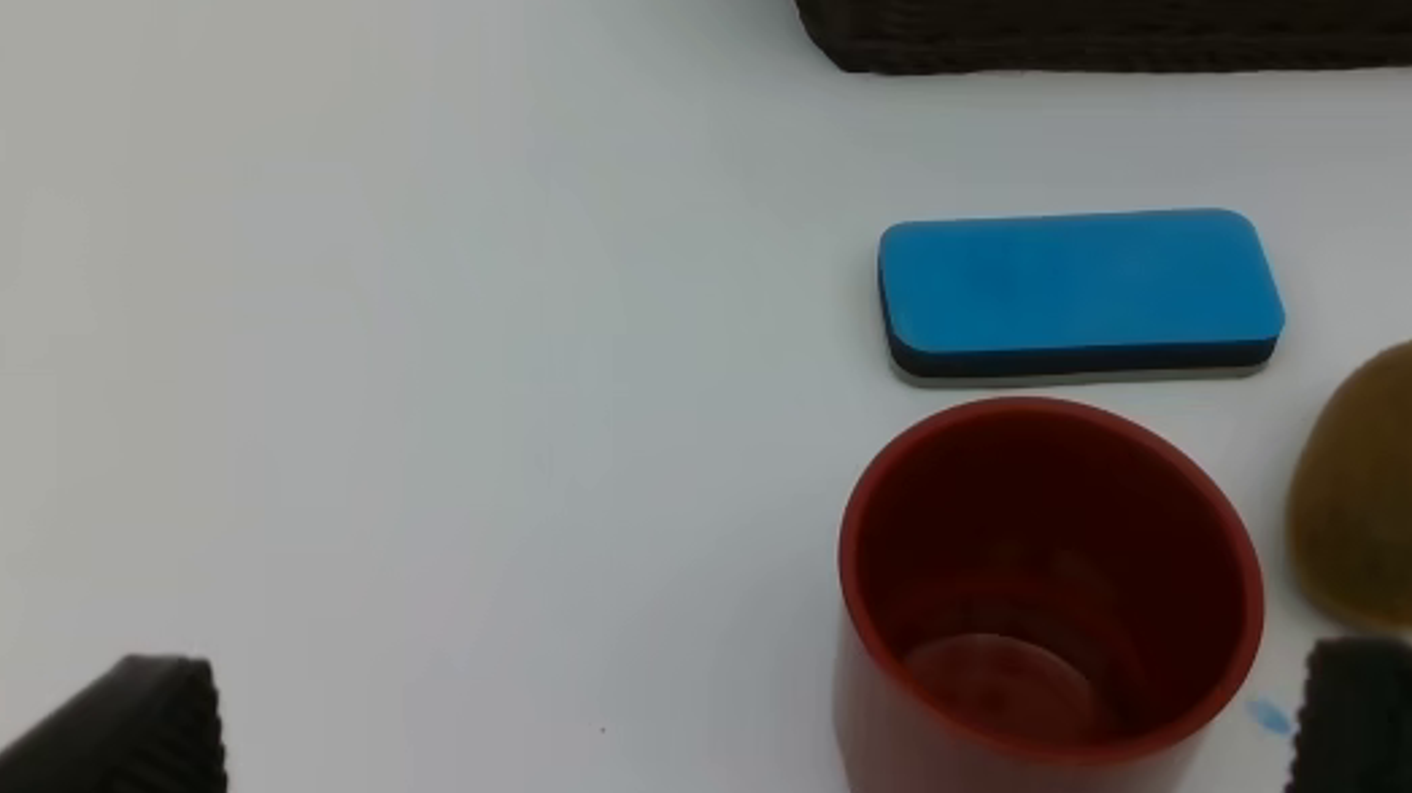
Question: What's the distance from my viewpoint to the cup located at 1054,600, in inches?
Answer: 15.5

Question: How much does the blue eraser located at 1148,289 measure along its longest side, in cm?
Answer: 11.1

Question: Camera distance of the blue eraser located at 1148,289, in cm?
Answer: 47.0

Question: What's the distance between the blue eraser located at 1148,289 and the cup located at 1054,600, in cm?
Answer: 11.4

